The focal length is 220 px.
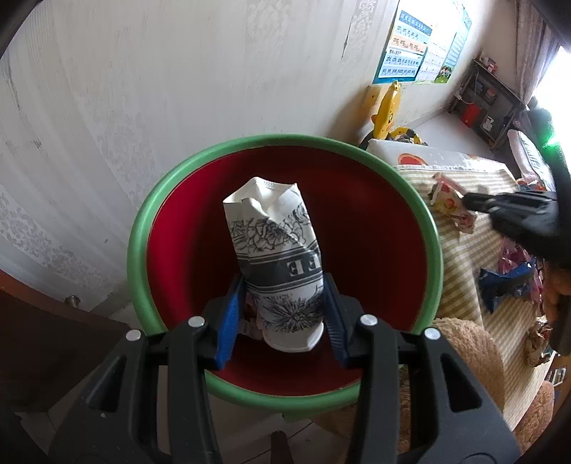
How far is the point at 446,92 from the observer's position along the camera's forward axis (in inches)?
46.83

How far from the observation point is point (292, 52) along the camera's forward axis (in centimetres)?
31.3

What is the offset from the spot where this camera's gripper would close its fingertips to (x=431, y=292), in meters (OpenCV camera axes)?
(0.111, 0.016, 0.001)

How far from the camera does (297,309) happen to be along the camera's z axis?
0.336 ft

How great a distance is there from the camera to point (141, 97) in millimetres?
216

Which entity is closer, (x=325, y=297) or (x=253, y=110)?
(x=325, y=297)

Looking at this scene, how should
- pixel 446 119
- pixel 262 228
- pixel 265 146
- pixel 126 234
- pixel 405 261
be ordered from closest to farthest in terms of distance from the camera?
pixel 262 228, pixel 405 261, pixel 265 146, pixel 126 234, pixel 446 119

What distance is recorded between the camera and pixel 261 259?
0.101 meters

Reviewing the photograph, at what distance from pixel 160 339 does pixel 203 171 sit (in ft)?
0.526

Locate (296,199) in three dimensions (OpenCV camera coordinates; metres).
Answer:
(0.006, -0.013, 0.109)

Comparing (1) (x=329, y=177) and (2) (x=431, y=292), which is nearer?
(2) (x=431, y=292)

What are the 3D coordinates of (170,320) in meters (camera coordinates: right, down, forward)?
(-0.077, 0.065, 0.124)

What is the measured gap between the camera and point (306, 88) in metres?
0.413

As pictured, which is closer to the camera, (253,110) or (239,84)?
(239,84)

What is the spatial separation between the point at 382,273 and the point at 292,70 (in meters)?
0.388

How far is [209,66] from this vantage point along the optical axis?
0.250 m

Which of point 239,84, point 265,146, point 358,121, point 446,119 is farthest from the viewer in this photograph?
point 446,119

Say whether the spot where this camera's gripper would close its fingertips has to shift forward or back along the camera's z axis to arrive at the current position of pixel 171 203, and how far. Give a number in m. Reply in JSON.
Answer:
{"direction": "forward", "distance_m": 0.042}

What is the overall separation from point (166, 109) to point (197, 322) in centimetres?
31.3

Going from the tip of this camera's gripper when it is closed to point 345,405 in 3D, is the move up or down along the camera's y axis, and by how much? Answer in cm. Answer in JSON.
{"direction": "down", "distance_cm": 7.3}

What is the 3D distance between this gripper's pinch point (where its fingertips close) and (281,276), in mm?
32

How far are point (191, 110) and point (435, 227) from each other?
360 millimetres

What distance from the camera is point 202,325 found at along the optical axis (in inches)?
2.89

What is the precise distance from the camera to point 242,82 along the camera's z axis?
1.020 feet

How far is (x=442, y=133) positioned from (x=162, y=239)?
75.49 inches

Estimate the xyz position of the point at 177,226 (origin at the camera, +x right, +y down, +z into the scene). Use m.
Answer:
(-0.099, 0.002, 0.188)

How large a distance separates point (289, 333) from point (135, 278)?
3.94 inches
